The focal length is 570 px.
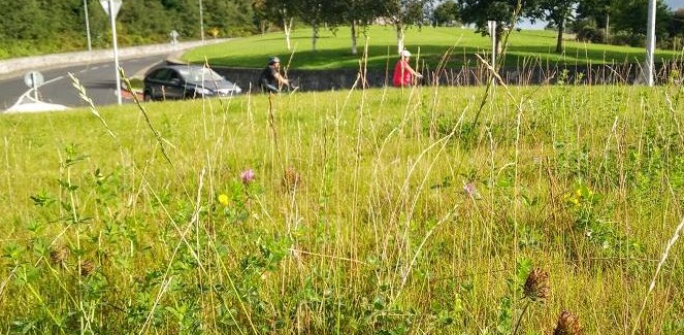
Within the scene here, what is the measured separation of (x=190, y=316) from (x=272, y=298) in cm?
46

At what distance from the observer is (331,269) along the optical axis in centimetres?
222

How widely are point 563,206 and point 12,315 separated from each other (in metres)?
2.58

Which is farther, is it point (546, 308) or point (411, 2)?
point (411, 2)

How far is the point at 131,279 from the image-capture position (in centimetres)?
222

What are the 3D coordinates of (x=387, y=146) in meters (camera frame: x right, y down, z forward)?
(0.43, -0.20, 5.51)

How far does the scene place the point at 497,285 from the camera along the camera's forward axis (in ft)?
6.91

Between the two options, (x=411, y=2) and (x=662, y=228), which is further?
(x=411, y=2)

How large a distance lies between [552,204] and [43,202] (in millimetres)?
2231

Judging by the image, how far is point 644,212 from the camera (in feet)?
9.15

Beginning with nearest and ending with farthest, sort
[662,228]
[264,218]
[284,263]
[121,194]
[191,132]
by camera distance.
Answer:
[284,263]
[662,228]
[264,218]
[121,194]
[191,132]

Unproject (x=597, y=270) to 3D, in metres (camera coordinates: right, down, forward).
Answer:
(1.02, 0.41, 2.31)

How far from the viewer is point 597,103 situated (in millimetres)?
5644

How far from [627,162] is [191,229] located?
9.10 ft

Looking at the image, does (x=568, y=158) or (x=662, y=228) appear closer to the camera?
(x=662, y=228)

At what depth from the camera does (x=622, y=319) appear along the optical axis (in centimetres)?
188

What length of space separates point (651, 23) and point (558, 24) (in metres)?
20.4

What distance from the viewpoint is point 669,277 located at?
219 cm

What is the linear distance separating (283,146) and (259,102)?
600 cm

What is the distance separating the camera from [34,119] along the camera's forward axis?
8.95 meters

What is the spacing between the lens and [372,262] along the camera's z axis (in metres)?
1.90

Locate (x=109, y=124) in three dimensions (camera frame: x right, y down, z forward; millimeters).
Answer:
(-3388, -632, 8209)

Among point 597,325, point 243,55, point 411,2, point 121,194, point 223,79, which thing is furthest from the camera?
point 243,55
